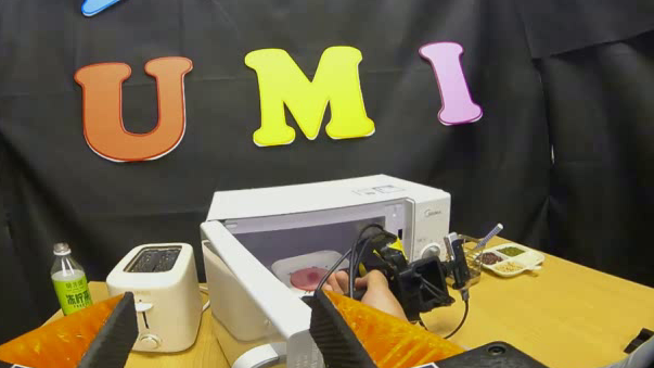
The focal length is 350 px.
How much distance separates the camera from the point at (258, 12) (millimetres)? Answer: Roughly 811 millimetres.
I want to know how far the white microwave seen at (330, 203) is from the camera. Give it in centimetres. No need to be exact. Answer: The white microwave seen at (330, 203) sits about 57 centimetres away.
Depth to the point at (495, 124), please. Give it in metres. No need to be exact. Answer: It's roughly 1.04 metres from the lens.
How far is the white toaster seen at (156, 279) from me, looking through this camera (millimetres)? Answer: Somewhere near 430 millimetres.
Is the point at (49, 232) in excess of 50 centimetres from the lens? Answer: Yes.
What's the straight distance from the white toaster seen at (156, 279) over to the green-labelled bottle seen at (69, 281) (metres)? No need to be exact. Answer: Close to 0.15 metres.
